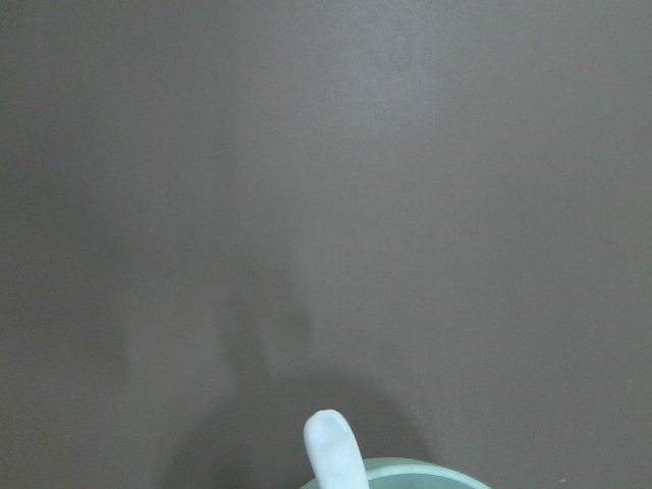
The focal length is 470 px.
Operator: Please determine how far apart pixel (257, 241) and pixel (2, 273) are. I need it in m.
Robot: 0.110
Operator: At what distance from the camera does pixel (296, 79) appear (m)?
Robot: 0.240
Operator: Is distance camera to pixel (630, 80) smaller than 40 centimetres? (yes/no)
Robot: yes
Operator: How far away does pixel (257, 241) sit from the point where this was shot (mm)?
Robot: 229
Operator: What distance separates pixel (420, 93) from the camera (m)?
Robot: 0.256
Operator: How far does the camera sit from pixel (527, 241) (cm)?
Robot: 26.6
